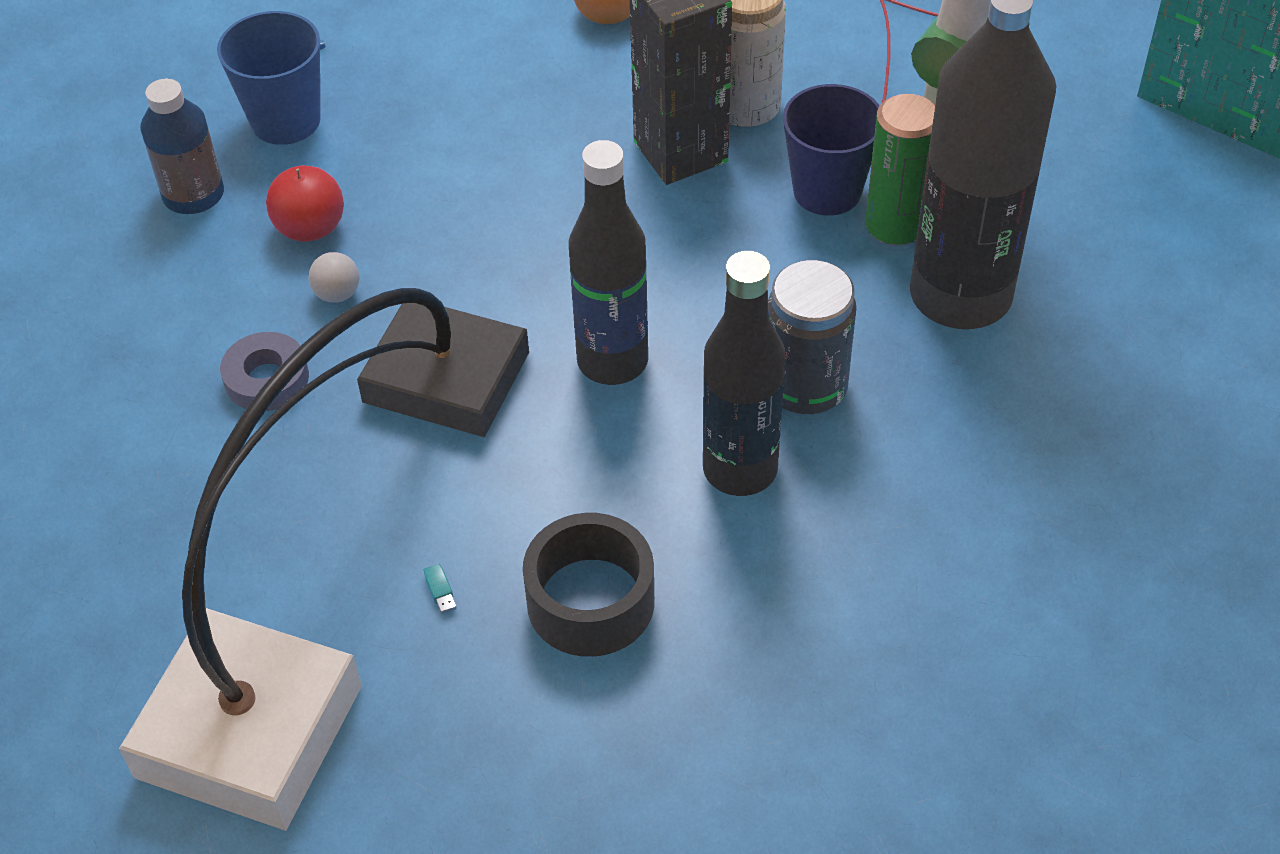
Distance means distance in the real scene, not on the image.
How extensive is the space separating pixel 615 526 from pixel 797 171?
1.332 feet

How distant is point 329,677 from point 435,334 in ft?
1.097

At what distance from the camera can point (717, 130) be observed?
1650mm

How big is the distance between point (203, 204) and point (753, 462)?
1.891 ft

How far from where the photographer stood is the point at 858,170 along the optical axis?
159.8 cm

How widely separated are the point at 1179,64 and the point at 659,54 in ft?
1.589

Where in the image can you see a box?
(681, 84)

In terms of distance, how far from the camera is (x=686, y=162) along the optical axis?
1661 millimetres

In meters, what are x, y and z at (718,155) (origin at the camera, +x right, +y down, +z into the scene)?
(0.071, -0.245, 1.674)

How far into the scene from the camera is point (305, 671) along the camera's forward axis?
1312 mm

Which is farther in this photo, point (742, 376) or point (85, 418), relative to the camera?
point (85, 418)

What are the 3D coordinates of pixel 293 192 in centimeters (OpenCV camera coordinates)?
(-29.7, -20.1, 159.1)

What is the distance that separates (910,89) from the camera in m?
1.743

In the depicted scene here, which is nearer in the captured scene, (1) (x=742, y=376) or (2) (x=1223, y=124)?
(1) (x=742, y=376)

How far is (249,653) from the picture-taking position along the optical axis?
52.04 inches

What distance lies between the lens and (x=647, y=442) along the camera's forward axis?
1492mm

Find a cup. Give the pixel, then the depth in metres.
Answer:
(269, 53), 1.715 metres

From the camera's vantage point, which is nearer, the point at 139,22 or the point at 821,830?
the point at 821,830

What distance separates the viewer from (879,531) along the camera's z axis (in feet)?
4.704
